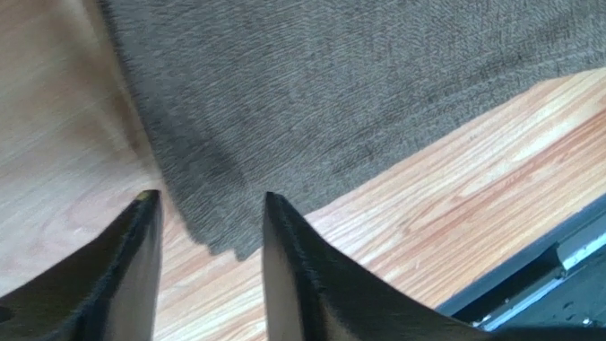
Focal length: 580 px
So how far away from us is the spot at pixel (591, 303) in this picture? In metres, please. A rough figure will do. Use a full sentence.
The estimated depth of the spot at pixel (591, 303) from the camera is 0.39 meters.
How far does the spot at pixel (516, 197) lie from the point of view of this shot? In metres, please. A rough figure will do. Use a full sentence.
In this image, the depth of the spot at pixel (516, 197) is roughly 0.28 meters.
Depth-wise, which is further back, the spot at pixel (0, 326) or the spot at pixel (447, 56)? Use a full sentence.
Between the spot at pixel (0, 326) and the spot at pixel (447, 56), the one lying at greater depth is the spot at pixel (447, 56).
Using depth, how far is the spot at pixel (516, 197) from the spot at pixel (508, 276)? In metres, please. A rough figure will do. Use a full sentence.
The Euclidean distance from the spot at pixel (516, 197) to the spot at pixel (508, 276) measures 0.07 meters.
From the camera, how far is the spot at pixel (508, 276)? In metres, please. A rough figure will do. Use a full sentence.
The depth of the spot at pixel (508, 276) is 0.32 meters.
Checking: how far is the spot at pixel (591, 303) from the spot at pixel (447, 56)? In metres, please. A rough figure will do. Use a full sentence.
Taking depth into account, the spot at pixel (591, 303) and the spot at pixel (447, 56) are 0.27 meters apart.
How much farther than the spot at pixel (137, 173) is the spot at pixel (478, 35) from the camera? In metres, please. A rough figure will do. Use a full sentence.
The spot at pixel (478, 35) sits deeper in the scene than the spot at pixel (137, 173), by 0.03 meters.
